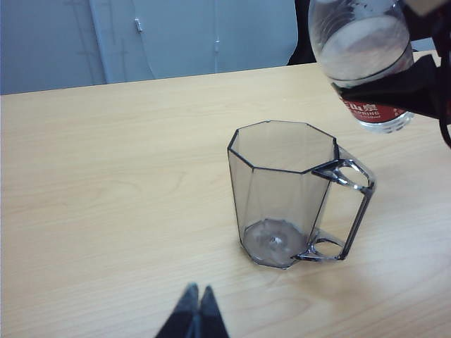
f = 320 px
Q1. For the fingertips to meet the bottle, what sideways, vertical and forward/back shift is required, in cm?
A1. right: 10.1, up: 5.1, forward: 18.8

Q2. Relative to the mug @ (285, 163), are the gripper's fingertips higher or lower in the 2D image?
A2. lower

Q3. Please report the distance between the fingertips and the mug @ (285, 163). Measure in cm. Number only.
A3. 19.3

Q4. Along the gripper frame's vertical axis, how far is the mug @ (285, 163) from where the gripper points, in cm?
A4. down: 4.9

